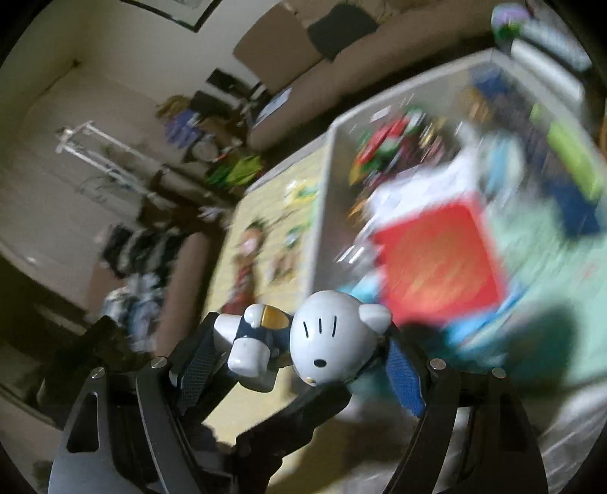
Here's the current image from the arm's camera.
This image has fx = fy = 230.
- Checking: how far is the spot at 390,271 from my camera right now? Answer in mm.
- approximately 184 millimetres
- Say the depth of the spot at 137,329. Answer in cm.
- approximately 92 centimetres
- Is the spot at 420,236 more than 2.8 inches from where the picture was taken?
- yes
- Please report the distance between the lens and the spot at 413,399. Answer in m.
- approximately 0.06 metres
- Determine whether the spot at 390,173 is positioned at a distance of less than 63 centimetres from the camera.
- yes
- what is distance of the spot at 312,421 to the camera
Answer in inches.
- approximately 3 inches
